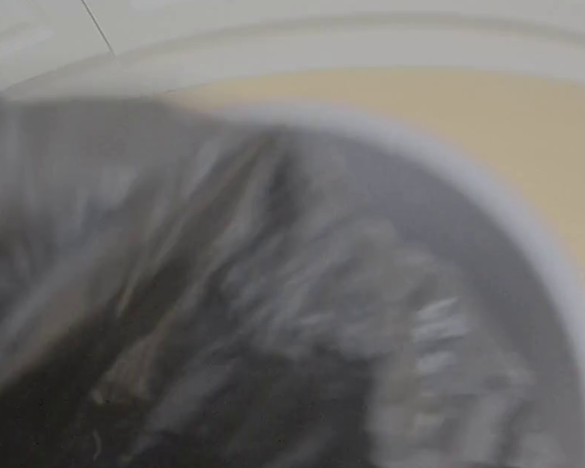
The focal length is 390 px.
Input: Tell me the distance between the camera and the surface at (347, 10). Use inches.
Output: 16.0 inches.
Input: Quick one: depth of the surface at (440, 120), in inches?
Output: 17.0 inches.
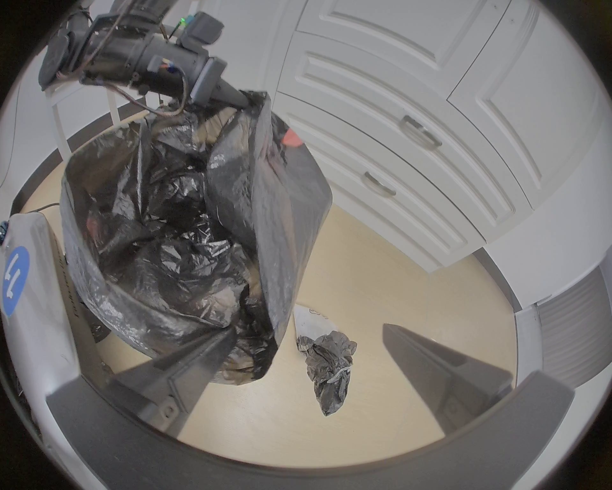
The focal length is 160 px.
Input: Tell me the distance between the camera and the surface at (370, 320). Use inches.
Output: 15.8 inches.
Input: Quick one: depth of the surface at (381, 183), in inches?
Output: 17.1 inches.
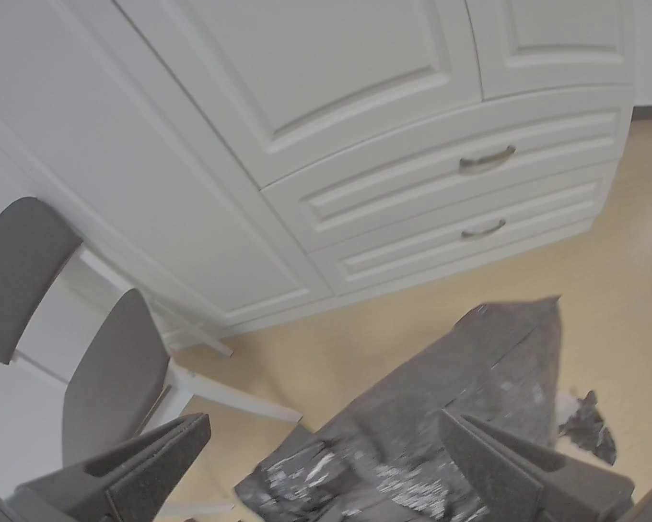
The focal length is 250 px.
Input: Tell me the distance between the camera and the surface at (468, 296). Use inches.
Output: 23.6 inches.
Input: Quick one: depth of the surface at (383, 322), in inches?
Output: 25.9 inches.
